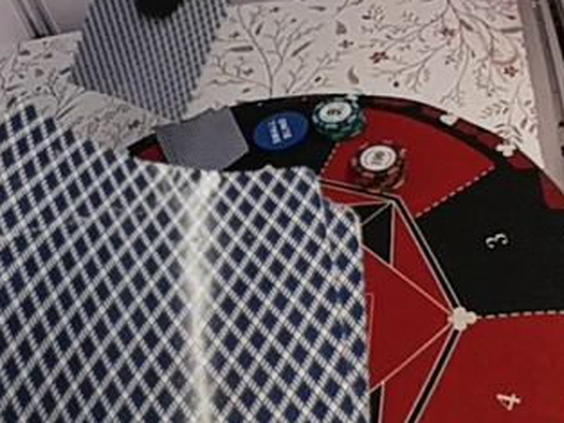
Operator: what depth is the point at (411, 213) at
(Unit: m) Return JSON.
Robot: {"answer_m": 0.425}
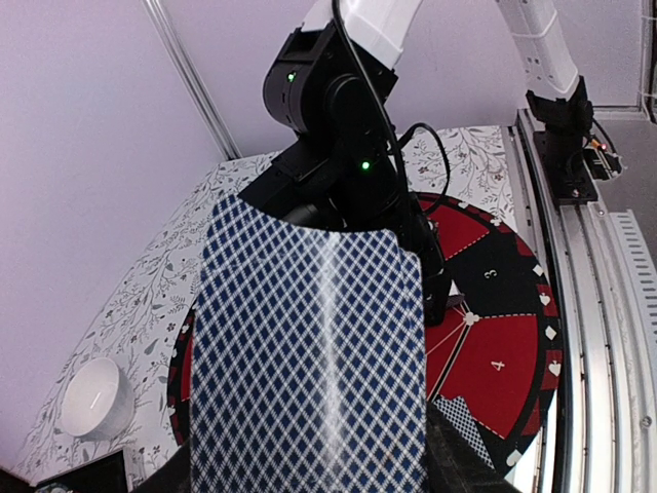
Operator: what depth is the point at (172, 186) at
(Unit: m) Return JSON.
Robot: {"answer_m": 0.770}
